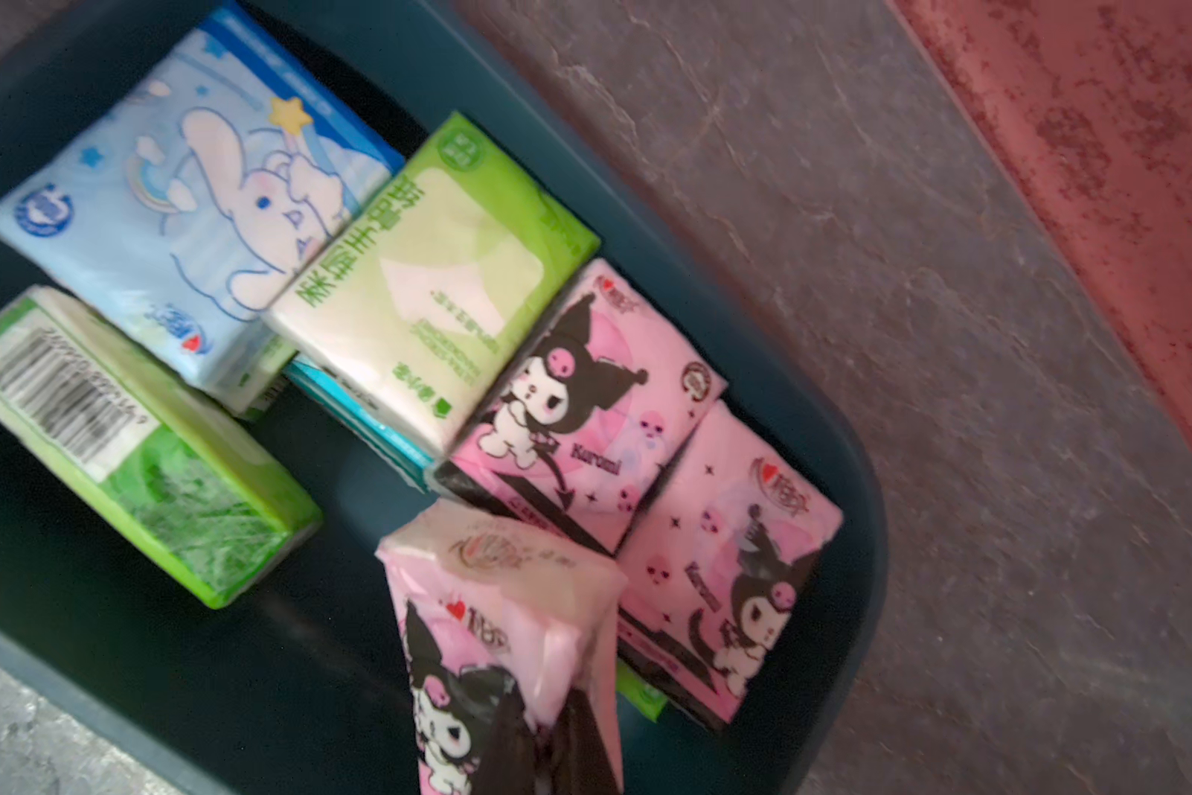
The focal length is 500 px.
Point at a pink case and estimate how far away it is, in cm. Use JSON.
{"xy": [731, 534], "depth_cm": 14.3}
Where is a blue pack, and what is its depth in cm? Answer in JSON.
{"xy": [180, 212], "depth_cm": 11.1}
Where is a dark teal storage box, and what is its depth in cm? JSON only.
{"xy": [254, 699], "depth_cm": 12.9}
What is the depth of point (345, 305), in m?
0.120
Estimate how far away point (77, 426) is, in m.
0.109
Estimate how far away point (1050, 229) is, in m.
0.293
